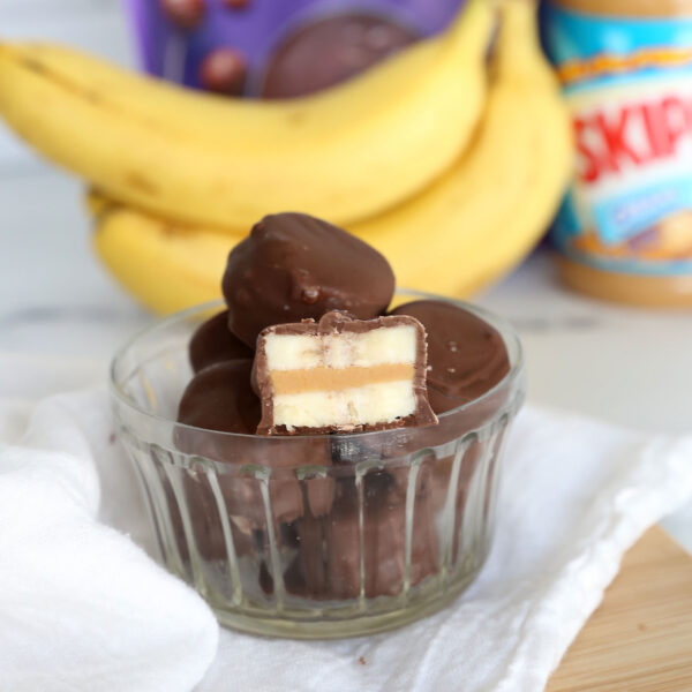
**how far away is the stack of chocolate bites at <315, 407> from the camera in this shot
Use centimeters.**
Maybe 29.2 centimeters.

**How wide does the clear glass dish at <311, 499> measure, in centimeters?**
It's about 7.7 centimeters across.

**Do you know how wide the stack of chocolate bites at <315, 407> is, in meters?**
Maybe 0.078 meters.

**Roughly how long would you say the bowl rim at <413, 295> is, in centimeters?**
I'd put the bowl rim at <413, 295> at 9.7 centimeters.

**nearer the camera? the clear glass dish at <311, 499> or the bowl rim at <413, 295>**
The closer one is the clear glass dish.

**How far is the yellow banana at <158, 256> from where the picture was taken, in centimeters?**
The depth is 45.7 centimeters.

